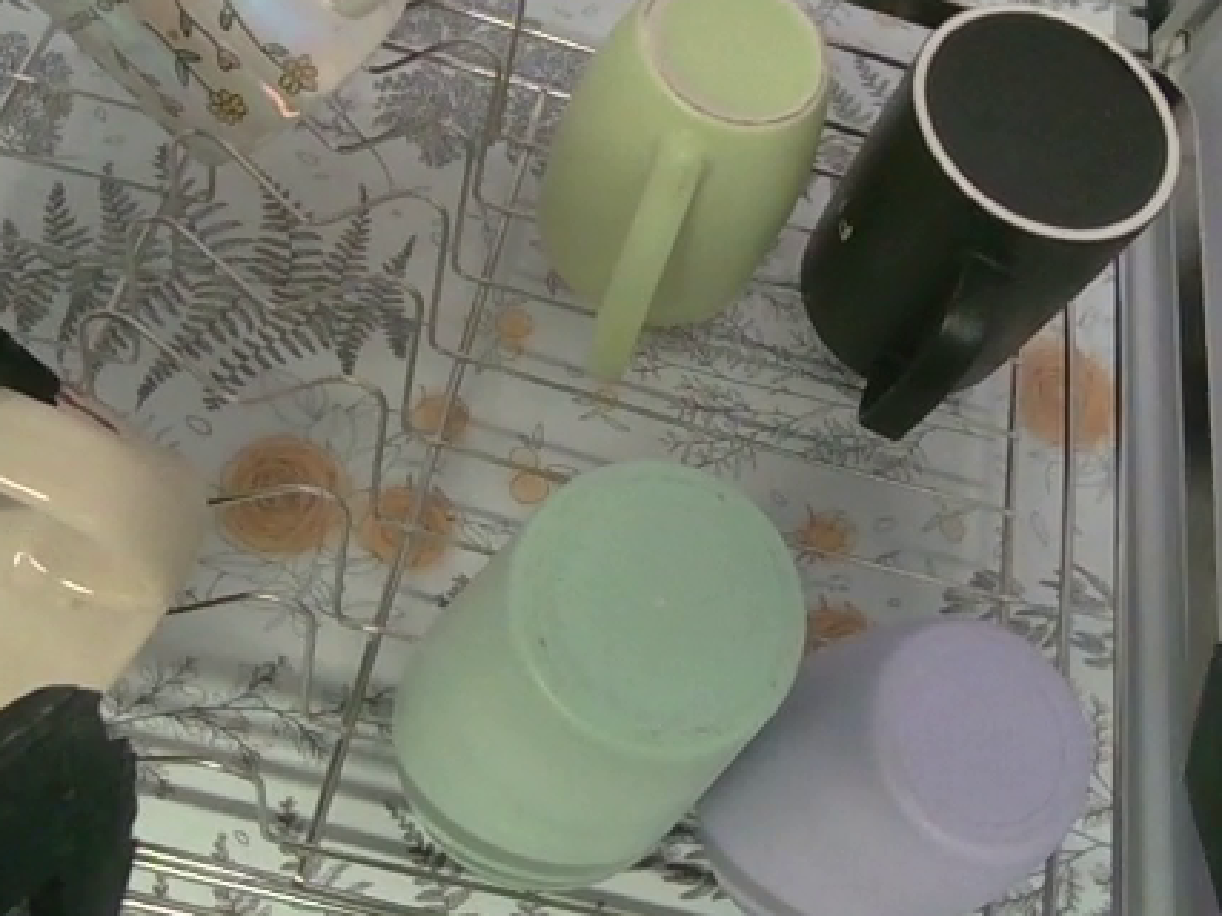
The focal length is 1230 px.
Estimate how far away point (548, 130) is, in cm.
48.4
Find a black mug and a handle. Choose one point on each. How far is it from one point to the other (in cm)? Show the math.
Black mug: pixel (1011, 178), depth ≈ 33.9 cm
Handle: pixel (673, 173), depth ≈ 34.1 cm
Offset in the image plane ≈ 9.3 cm
Depth offset = 34.1 - 33.9 = 0.2 cm
Straight-line distance = √(offset in the image plane² + depth offset²) = √(9.3² + 0.2²) = 9.3 cm
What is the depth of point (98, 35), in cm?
34.4
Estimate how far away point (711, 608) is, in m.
0.241
